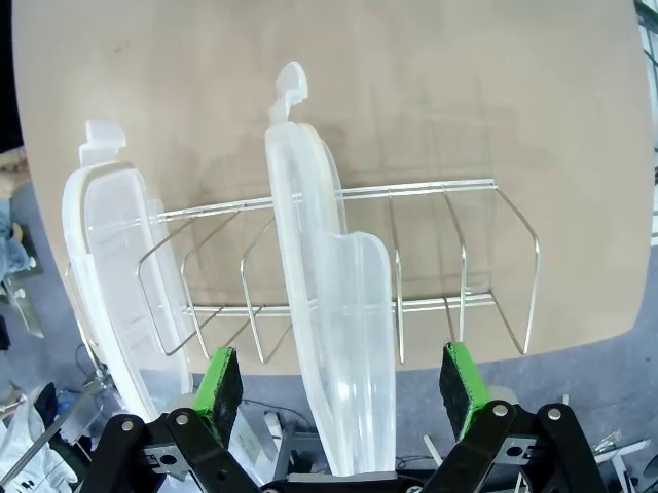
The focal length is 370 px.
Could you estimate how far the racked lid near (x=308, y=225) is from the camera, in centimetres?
10.9 centimetres
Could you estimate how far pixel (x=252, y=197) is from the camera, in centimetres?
27.9 centimetres
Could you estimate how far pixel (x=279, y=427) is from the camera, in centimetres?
157.7 centimetres
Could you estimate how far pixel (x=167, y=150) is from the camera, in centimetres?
27.6 centimetres
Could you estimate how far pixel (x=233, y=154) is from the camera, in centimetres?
26.9 centimetres
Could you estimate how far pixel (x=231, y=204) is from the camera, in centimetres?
28.2 centimetres
